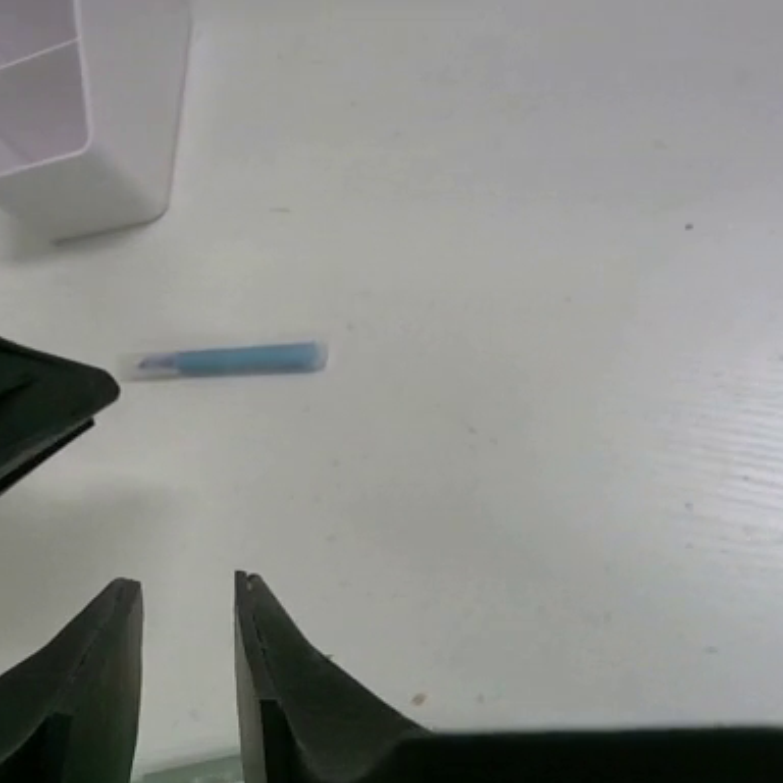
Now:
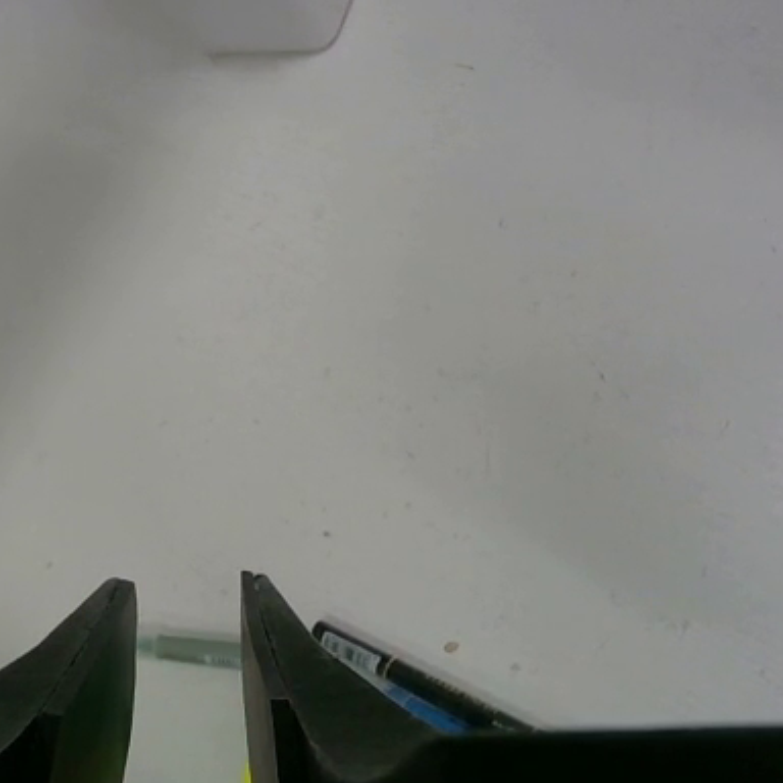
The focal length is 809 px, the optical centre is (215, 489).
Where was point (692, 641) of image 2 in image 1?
[618, 627]
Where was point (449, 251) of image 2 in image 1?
[313, 358]
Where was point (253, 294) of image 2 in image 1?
[149, 435]
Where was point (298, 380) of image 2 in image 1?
[211, 499]
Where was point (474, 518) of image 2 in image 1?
[403, 577]
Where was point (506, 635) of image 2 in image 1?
[464, 671]
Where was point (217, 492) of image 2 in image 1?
[162, 621]
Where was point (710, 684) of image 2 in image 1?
[645, 659]
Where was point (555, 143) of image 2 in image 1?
[374, 254]
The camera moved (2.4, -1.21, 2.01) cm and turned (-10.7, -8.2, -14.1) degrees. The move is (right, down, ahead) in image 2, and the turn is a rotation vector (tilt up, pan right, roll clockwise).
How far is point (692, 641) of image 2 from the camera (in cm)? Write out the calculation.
Same point in image 1: (618, 627)
Lens distortion: small
Corrected for the turn = (618, 627) rotated by (10.7, 8.2, 14.1) degrees = (729, 594)
Disparity in y = 594 - 641 = -47 px
Pixels from centre = 594 - 489 = 105 px
Depth = (focal length * move down - pixels from centre * move ahead) / disparity = (809 * (-1.21) - 105 * 2.01) / (-47) = (-978.89 - 211.05) / (-47) = -1189.94 / (-47) = 25.3 cm
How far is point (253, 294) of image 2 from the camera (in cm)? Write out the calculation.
Same point in image 1: (149, 435)
Lens distortion: small
Corrected for the turn = (149, 435) rotated by (10.7, 8.2, 14.1) degrees = (299, 280)
Disparity in x = 299 - 253 = 46 px
Pixels from centre = 299 - 215 = 84 px
Depth = (focal length * move right - pixels from centre * move ahead) / disparity = (809 * 2.4 - 84 * 2.01) / 46 = (1941.6 - 168.84) / 46 = 1772.76 / 46 = 38.5 cm
